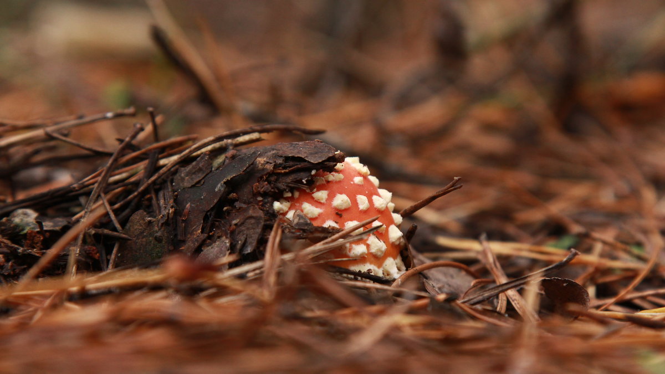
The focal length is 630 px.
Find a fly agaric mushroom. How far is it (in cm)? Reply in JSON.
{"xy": [347, 211], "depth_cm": 22.8}
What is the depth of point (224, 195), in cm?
22.2
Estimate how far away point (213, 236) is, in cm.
21.9
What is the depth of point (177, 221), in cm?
22.2
